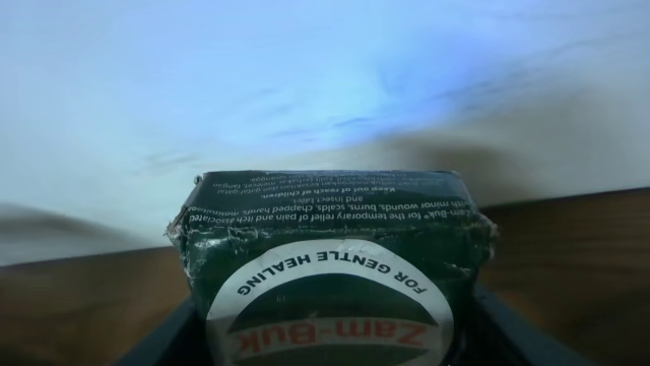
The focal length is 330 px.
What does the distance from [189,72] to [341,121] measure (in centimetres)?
9.8

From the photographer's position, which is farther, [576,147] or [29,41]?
[576,147]

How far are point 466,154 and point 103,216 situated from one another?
1.206 ft

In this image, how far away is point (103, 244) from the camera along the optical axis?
0.428m

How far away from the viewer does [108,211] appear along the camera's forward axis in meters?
0.348

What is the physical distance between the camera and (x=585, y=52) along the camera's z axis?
167mm

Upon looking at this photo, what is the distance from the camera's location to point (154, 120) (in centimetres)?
22.8

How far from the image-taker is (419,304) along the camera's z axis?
0.061 m

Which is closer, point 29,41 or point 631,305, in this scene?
point 29,41

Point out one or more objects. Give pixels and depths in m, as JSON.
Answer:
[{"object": "dark green Zam-Buk box", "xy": [330, 253], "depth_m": 0.058}]

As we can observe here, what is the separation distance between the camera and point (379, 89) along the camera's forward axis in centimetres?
19.4

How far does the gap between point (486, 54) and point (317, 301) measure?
16.6 cm

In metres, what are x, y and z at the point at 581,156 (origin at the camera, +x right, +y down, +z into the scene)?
(0.183, -0.018, 0.230)

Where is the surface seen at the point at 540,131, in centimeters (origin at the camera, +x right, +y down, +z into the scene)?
(14.2, -3.2, 21.2)

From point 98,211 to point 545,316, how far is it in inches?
16.67

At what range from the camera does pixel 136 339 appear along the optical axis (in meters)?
0.364

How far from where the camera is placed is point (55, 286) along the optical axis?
47.1cm

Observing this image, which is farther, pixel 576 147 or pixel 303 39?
pixel 576 147
